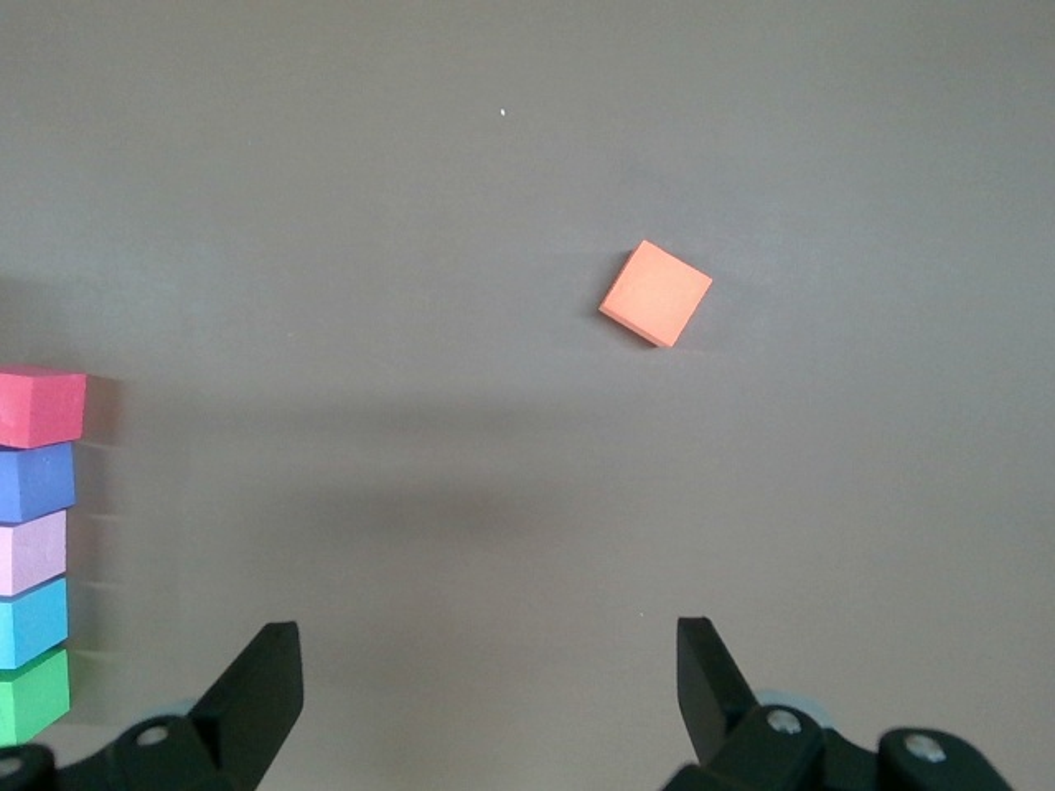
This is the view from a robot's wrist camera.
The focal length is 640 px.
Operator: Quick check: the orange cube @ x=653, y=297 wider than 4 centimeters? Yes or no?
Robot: yes
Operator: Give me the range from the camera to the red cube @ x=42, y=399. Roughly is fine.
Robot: 53 centimeters
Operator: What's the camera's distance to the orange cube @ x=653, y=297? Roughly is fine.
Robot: 49 centimeters
